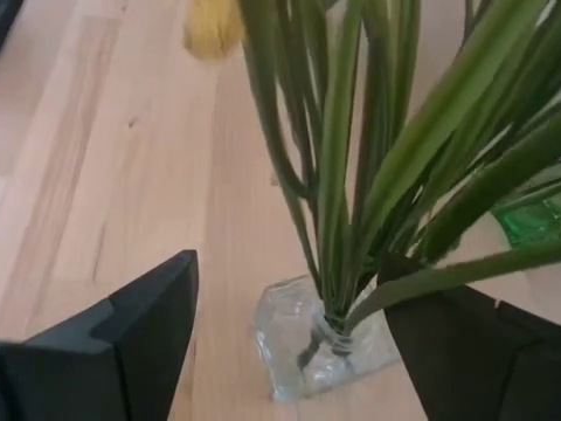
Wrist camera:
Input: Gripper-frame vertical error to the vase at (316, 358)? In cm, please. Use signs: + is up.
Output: -10.2
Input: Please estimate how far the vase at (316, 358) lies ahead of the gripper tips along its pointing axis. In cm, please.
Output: 8.0
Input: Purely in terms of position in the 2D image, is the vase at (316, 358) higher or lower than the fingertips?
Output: lower
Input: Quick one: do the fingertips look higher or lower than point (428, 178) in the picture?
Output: lower
